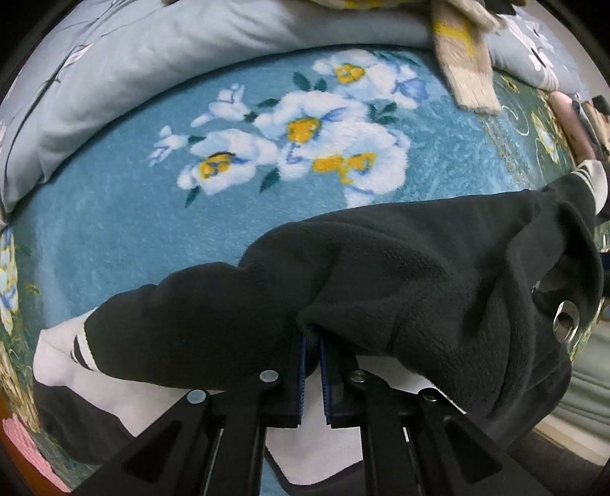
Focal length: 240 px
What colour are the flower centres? The flower centres are yellow.
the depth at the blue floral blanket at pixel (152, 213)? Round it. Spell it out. five inches
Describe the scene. A dark gripper reaches over a soft blue cover with white and yellow flowers, where a dark garment with white parts lies spread out. Pale blue-grey bedding is bunched along the top, and a cream knitted item with yellow patches hangs over it.
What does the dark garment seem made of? Soft, fleecy fabric
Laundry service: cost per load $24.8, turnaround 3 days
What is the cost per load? $24.8
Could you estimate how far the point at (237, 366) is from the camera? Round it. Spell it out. four inches
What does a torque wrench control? How tightly a bolt is turned
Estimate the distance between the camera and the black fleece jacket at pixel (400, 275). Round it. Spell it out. four inches
